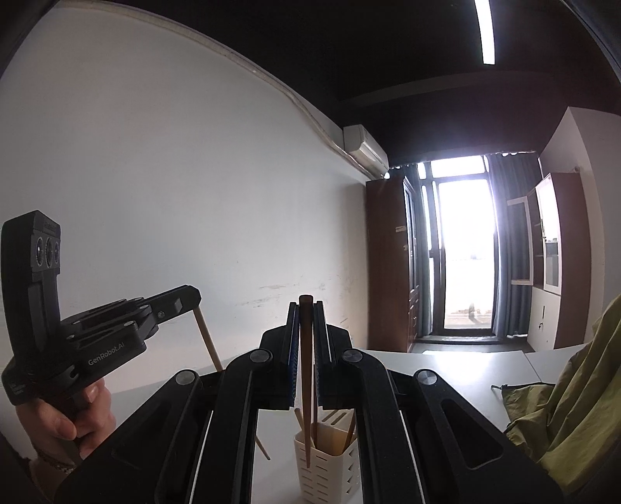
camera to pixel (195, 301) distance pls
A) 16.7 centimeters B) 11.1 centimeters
A

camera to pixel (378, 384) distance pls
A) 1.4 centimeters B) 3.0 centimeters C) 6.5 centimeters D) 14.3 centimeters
C

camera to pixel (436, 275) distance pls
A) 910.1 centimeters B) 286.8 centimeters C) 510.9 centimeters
B

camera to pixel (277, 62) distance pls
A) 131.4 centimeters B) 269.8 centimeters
A

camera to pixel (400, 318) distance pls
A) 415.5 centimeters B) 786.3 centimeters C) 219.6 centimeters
C

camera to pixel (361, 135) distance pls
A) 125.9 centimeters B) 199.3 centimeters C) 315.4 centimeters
B

